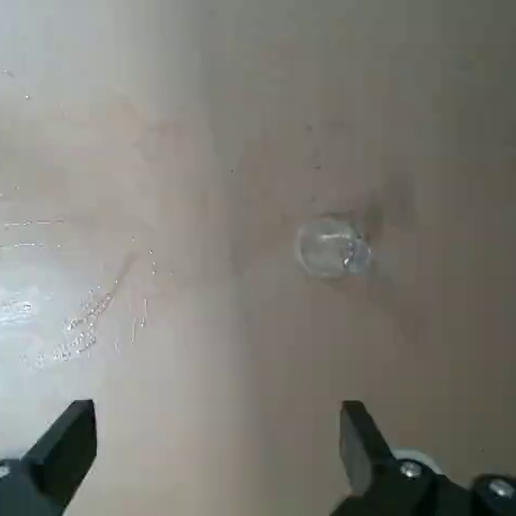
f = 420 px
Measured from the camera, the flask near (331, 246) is 60.3 centimeters away.
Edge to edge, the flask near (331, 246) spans 10.8 centimeters.
